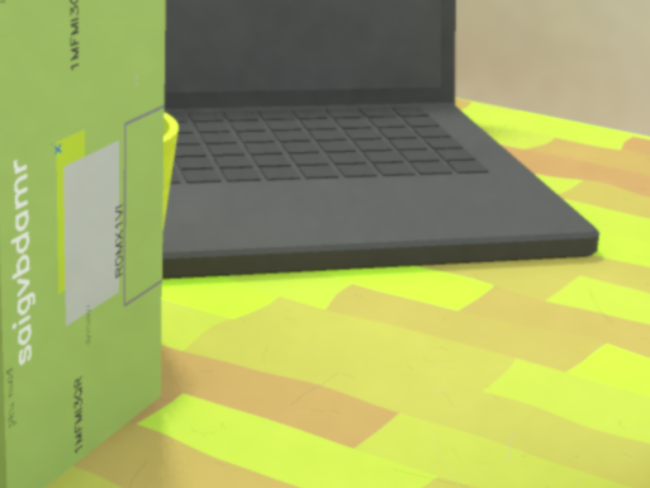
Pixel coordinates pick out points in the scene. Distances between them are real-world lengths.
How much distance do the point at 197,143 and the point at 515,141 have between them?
0.184 m

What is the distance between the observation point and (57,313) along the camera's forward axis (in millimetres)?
453

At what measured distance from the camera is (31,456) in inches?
17.90

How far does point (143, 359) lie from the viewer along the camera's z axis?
509 millimetres

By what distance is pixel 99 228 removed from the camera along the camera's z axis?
1.527 feet

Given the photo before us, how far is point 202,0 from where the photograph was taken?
0.808 meters

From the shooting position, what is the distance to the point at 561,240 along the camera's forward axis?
663mm

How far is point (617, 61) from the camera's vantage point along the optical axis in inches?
37.44

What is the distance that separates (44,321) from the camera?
0.447 m

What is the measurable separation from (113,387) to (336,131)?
0.320 metres

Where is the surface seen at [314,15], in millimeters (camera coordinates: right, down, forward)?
(-6, -125, 824)

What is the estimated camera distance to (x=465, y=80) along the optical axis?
101.0 centimetres

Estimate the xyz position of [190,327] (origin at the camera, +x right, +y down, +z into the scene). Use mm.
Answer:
(-52, 32, 582)

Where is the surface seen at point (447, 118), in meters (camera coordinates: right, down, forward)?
(0.067, -0.068, 0.822)
